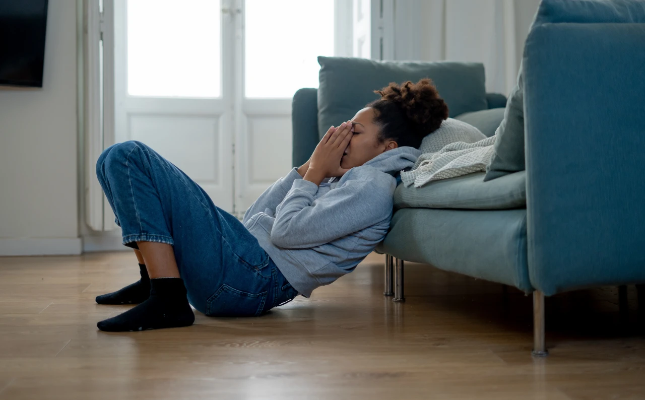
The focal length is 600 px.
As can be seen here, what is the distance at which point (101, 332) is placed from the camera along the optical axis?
1344 millimetres

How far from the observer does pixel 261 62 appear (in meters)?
3.80

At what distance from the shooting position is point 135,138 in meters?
3.58

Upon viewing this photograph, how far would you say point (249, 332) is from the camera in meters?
1.35

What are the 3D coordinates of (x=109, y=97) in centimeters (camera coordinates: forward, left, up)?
(313, 111, 53)

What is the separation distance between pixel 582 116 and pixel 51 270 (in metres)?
2.17

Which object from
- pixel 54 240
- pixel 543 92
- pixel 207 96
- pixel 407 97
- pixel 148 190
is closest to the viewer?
pixel 543 92

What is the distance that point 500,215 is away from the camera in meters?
1.19

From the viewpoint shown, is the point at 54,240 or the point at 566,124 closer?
the point at 566,124

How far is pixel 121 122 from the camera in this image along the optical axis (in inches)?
140

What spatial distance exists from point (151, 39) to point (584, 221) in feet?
10.3

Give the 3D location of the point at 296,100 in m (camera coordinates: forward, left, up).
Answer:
(2.43, 0.10, 0.40)

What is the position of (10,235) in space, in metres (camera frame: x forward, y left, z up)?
(3.11, 1.61, -0.18)

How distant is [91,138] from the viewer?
3.12 m

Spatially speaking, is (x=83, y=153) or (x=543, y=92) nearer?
(x=543, y=92)

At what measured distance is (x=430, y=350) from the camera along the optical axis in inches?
47.5

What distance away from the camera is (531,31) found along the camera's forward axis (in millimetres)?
1099

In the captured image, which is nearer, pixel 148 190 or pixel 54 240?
pixel 148 190

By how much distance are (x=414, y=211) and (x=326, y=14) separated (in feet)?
9.06

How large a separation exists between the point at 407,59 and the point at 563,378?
2857 mm

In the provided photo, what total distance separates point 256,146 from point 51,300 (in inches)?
82.7

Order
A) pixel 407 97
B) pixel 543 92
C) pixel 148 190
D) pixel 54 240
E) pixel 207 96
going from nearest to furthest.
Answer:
pixel 543 92 → pixel 148 190 → pixel 407 97 → pixel 54 240 → pixel 207 96

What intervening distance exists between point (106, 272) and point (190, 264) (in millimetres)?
1251
